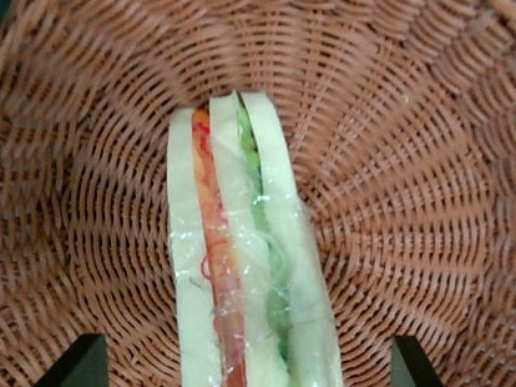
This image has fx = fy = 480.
If you stood in front of the camera looking at it, would the basket seen at (485, 131) be on your left?
Yes
Swinging the camera left or right: which one points it more away from the basket seen at (485, 131)?
Left
